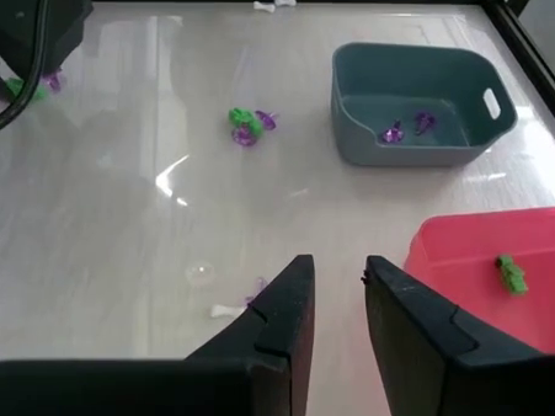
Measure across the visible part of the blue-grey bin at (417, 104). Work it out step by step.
Physical size ≈ 11.3 cm
Edges: (423, 165), (425, 45)
Size in the image = √((425 − 423)² + (165 − 45)²) = 120 px
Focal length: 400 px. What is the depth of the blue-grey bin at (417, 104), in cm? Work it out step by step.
Distance from the camera = focal length × physical size ÷ size in the image = 400 × 11.3 ÷ 120 = 37.7 cm
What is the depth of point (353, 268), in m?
0.31
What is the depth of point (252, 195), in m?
0.33
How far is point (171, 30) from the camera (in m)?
0.42
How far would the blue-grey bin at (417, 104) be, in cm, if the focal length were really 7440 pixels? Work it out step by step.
Distance from the camera = focal length × physical size ÷ size in the image = 7440 × 11.3 ÷ 120 = 700.6 cm
